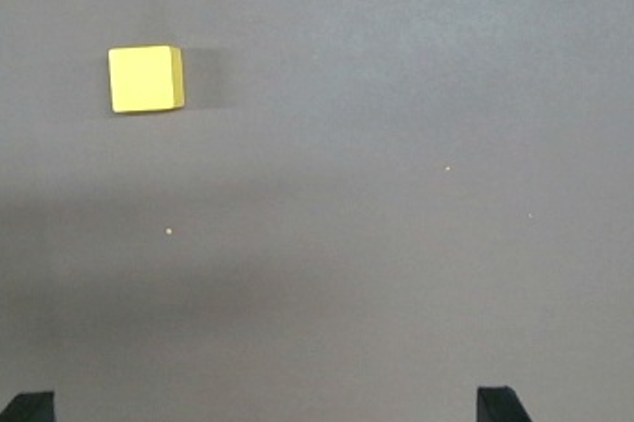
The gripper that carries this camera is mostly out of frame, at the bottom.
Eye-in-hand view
From the hand's current position, the block is to the left.
For the fingers to point right at the block, the wrist-cam view says move up.
Only counting the approach direction, the block is forward of the fingertip plane by 40.7 cm.
